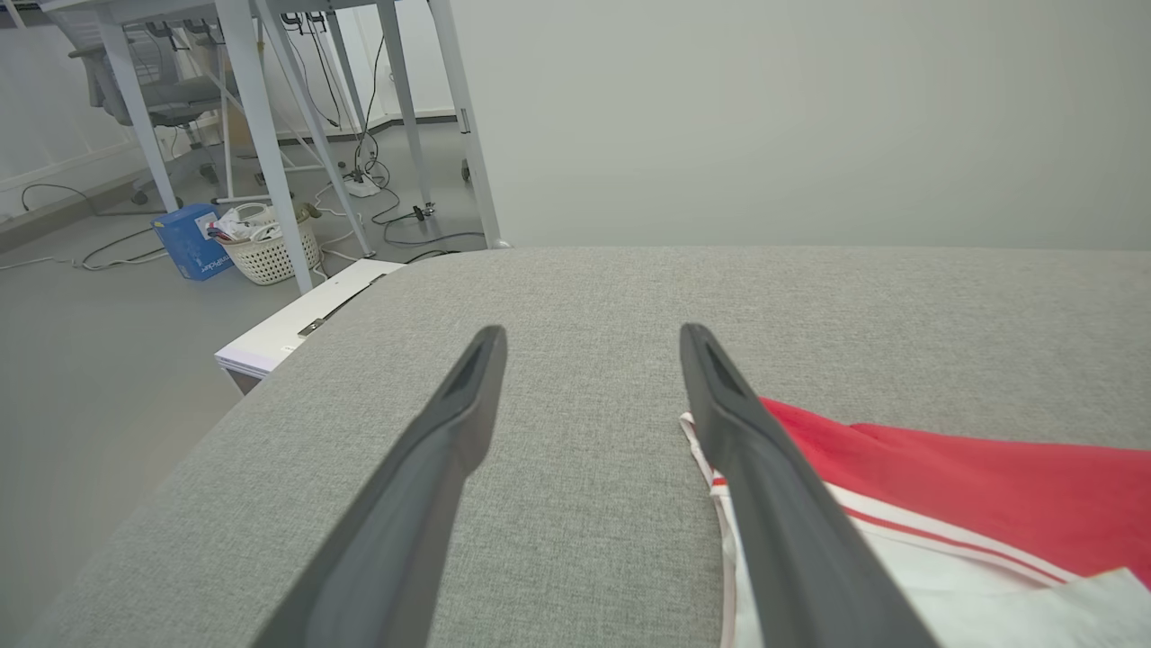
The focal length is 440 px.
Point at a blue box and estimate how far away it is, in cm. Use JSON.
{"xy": [198, 253], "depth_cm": 136.4}
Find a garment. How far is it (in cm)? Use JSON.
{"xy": [1004, 525], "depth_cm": 16.6}
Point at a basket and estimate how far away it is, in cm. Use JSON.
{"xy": [262, 262], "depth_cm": 127.1}
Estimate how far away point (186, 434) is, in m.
0.863
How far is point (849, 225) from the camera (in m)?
0.597
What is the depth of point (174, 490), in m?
0.260
